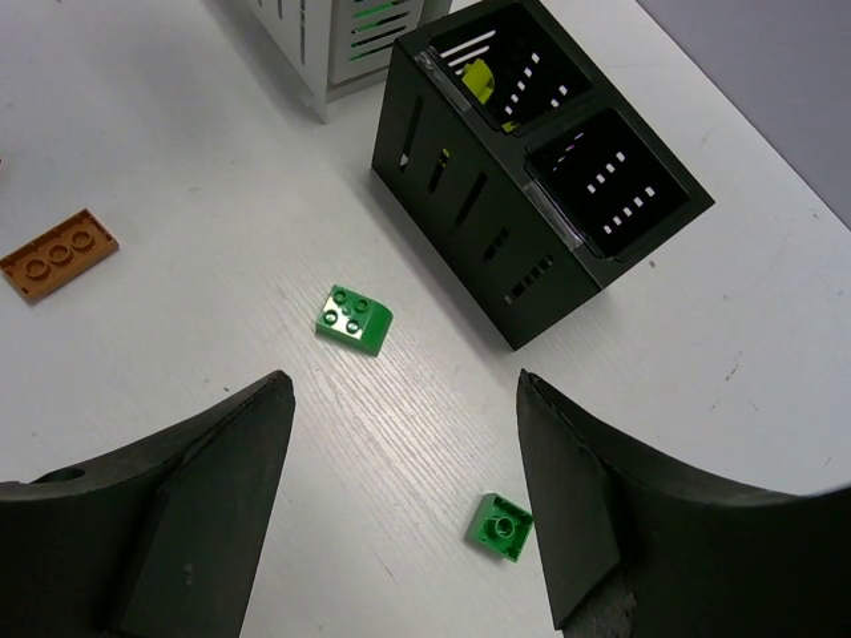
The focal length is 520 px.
Q1. Which edge of the image, right or left, is the small green studded plastic brick at [353, 319] closer to than the gripper is?
A1. Left.

Q2. As the camera sees it, are both 'the gripper isn't right of the small green studded plastic brick at [353, 319]' and 'the small green studded plastic brick at [353, 319] isn't left of the gripper' true?
A2. No.

